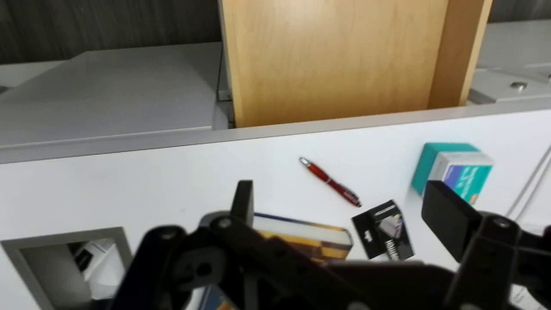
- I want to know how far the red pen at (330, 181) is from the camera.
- 46.9 centimetres.
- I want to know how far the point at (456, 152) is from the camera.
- 44.5 centimetres.
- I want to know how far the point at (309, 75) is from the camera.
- 55.7 centimetres.
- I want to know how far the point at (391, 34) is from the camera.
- 54.1 centimetres.
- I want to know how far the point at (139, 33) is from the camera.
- 119.0 centimetres.
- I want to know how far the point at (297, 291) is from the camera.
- 7.7 centimetres.
